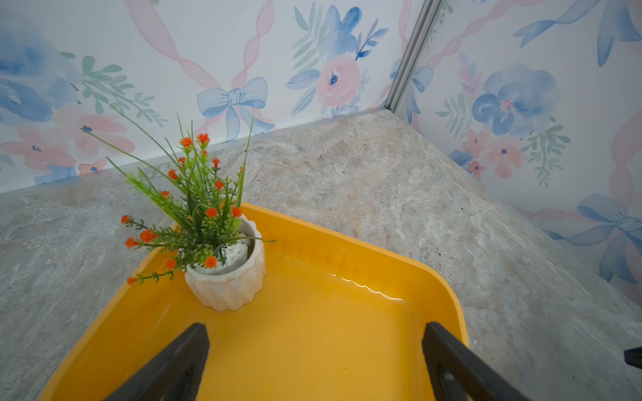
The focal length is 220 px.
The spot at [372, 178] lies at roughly 19 in from the camera.
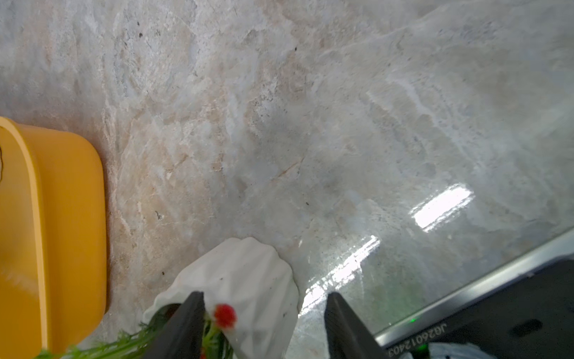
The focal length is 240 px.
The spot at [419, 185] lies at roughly 8 in from the camera.
